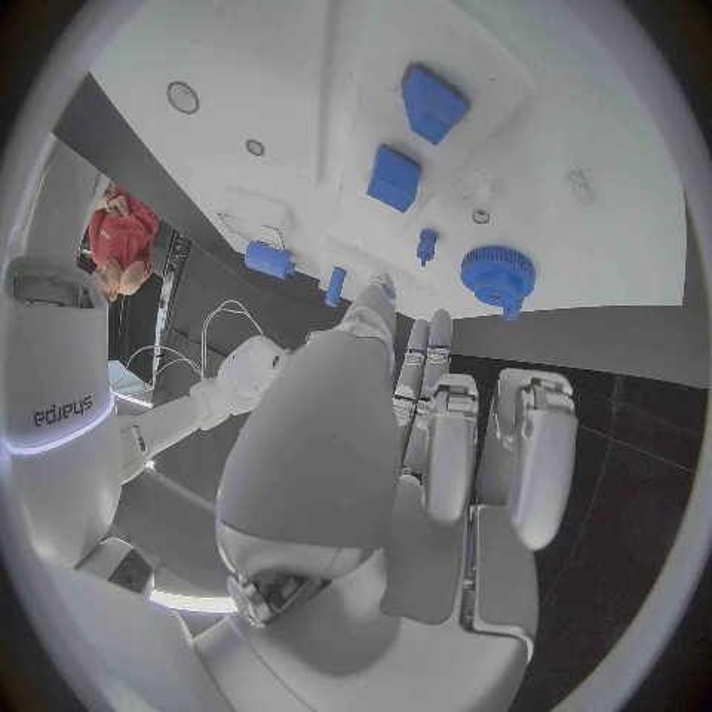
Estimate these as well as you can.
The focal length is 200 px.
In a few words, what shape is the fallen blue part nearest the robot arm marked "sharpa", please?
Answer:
Roughly a cylinder.
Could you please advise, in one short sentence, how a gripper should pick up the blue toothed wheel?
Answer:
Grip it gently by opposite sides of its rim and lift it straight up, keeping it level.
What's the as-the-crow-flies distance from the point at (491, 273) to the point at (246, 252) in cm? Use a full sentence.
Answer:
The segment joining the point at (491, 273) and the point at (246, 252) has a length of 28.2 centimetres.
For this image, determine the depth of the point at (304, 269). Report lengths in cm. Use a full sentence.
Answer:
The distance from the camera to the point at (304, 269) is 31.4 centimetres.
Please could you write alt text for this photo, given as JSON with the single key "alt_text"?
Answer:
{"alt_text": "Fisheye view of a robotic hand reaching towards a white surface with several blue parts on it, with a person in a red shirt in the background."}
